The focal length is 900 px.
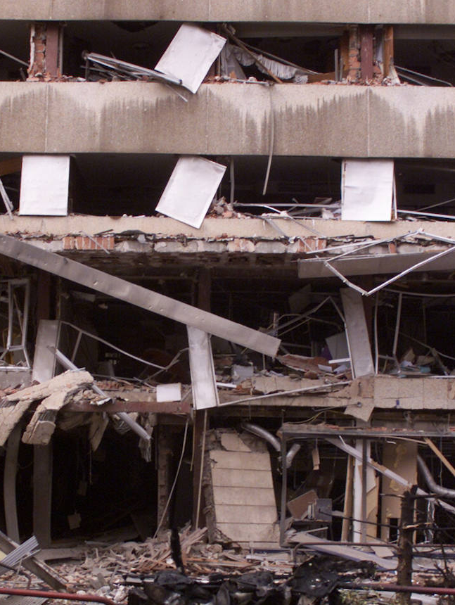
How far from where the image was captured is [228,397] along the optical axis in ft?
58.9

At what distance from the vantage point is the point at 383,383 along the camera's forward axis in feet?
59.0

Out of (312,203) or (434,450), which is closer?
(434,450)

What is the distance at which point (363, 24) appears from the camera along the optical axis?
64.8 ft

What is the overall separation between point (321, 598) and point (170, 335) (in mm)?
14768

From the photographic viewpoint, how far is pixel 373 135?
1913cm

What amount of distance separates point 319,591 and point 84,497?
1581 cm

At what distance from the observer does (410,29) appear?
65.6ft

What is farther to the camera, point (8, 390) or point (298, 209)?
point (298, 209)

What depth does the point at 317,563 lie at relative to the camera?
7.51 metres

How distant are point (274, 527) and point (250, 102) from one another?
8830 millimetres

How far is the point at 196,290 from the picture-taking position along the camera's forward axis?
19.2 meters

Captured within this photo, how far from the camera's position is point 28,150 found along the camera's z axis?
1890 centimetres

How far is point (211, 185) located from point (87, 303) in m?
4.42

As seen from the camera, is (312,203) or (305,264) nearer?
(305,264)

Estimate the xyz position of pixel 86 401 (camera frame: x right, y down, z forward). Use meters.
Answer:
(-2.59, 1.81, 16.29)

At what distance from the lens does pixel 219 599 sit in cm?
662

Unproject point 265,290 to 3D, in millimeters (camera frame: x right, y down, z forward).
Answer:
(857, -277, 20418)

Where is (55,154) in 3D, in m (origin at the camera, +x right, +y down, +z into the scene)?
(-3.64, -3.14, 18.94)

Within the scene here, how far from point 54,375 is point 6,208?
371 centimetres

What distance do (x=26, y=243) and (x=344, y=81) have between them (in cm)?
768
